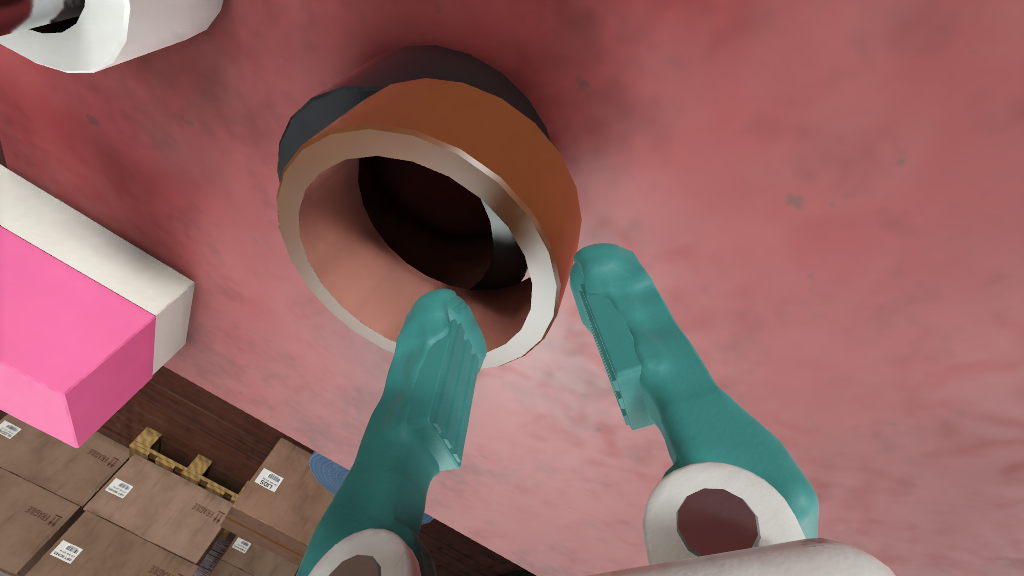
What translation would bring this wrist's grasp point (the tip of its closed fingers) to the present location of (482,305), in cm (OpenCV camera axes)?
(-1.5, 0.2, 6.5)

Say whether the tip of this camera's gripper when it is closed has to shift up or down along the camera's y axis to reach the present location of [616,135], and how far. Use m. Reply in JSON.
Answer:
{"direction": "up", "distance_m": 0.064}

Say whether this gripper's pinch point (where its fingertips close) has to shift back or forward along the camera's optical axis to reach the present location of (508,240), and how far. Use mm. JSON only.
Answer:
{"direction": "forward", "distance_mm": 52}

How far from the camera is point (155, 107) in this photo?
0.805ft

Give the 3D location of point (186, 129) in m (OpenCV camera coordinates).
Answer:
(-0.168, -0.082, 0.249)

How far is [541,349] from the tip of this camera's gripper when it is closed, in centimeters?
16.4

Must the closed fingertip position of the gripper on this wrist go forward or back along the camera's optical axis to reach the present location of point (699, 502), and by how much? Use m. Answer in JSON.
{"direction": "back", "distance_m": 0.062}

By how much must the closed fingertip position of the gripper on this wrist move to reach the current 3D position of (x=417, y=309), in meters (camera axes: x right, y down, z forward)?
(-0.026, 0.001, -0.008)

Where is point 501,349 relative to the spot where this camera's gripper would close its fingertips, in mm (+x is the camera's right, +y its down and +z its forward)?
(-7, 16, 37)

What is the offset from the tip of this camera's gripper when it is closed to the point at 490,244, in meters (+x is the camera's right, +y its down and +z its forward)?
(-0.013, -0.025, 0.101)

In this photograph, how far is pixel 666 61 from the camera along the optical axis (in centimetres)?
16.7

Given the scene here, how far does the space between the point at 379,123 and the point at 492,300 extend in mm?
87

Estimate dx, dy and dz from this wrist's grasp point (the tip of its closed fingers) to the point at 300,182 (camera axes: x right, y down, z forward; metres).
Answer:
(-0.063, -0.034, 0.014)

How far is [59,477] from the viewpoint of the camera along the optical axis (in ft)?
10.473

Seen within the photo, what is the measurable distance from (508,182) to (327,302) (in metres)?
0.087

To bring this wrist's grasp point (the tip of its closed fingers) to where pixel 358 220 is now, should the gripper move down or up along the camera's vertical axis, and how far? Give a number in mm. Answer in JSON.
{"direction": "up", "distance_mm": 30}

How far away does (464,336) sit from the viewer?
116mm

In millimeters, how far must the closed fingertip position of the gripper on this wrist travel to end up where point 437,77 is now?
90

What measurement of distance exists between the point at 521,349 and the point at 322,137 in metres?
0.085

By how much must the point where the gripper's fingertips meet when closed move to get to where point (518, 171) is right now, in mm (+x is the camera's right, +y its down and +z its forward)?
(-2, -35, 2)
